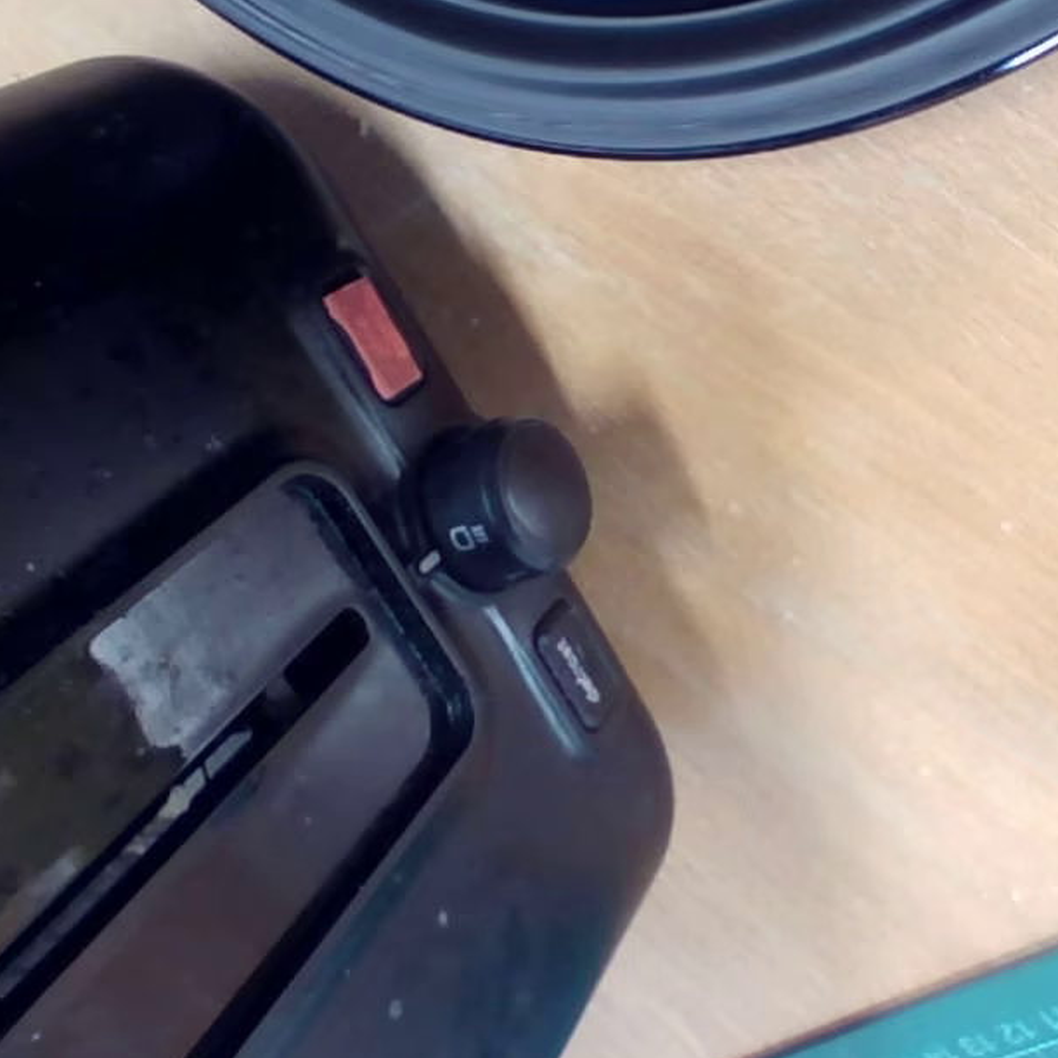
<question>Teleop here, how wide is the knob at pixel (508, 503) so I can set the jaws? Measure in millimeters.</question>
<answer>35</answer>
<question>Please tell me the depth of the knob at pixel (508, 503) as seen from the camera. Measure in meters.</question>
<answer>0.258</answer>
